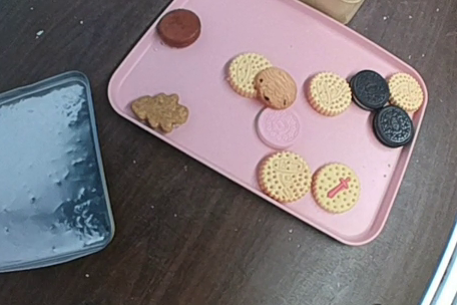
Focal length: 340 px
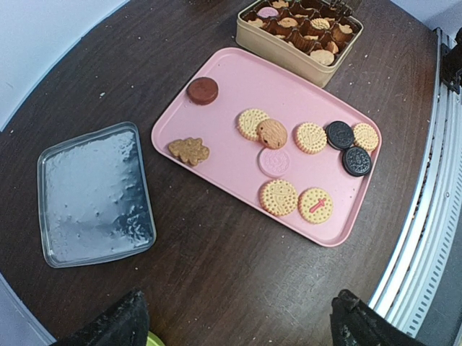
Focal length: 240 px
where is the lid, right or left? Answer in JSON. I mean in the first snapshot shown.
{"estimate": "left"}
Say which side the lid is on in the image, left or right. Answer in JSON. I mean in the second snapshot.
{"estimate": "left"}
